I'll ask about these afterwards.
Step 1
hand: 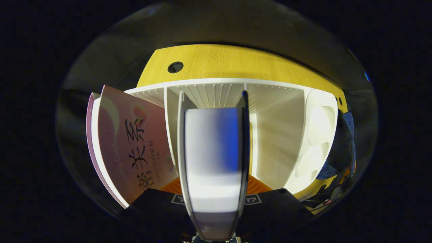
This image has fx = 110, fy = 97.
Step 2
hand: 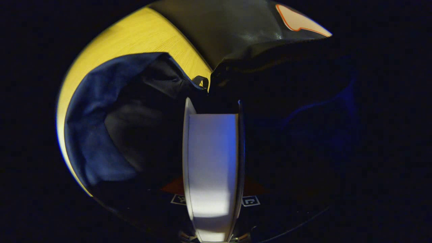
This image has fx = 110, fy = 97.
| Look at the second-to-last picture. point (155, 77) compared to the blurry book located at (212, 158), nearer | The blurry book located at (212, 158). |
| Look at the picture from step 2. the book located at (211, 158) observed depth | 6.4 cm. |
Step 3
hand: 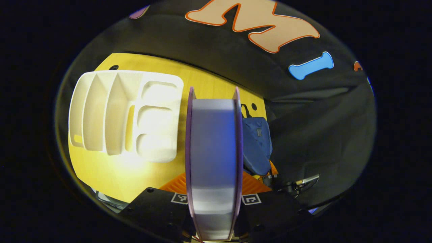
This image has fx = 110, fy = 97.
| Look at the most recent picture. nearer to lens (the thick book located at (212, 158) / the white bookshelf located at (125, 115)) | The thick book. |
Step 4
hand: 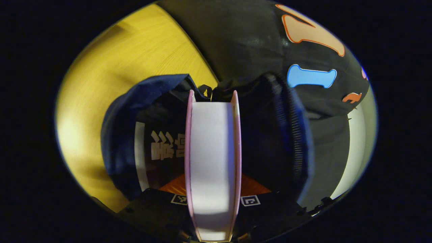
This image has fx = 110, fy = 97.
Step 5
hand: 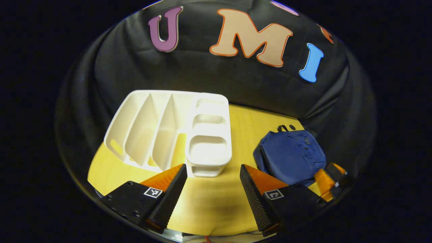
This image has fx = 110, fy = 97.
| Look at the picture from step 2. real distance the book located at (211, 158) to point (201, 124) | 2.5 cm. |
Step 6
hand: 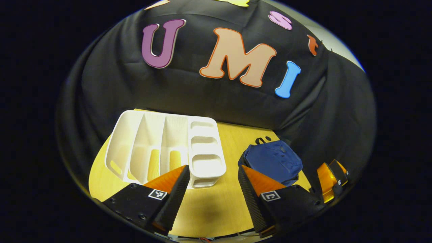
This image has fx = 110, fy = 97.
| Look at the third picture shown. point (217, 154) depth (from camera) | 7.1 cm. |
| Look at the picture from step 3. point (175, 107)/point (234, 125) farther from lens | Point (175, 107). |
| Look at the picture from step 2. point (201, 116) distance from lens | 6.8 cm. |
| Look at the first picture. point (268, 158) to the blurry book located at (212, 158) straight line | 20.4 cm. |
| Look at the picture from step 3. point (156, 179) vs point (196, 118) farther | Point (156, 179). |
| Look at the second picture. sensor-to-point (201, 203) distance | 5.7 cm. |
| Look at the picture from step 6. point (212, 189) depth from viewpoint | 34.7 cm. |
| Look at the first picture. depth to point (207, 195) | 6.4 cm. |
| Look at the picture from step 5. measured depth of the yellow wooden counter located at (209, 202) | 25.5 cm. |
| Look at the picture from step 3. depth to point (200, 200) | 6.2 cm. |
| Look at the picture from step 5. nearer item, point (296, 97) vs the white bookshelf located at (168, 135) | The white bookshelf located at (168, 135). |
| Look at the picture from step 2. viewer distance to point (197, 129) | 6.6 cm. |
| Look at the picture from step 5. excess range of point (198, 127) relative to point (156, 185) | 19.8 cm. |
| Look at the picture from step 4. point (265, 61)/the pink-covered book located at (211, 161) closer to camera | The pink-covered book located at (211, 161). |
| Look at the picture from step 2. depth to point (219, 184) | 6.0 cm. |
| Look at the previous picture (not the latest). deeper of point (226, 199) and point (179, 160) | Point (179, 160). |
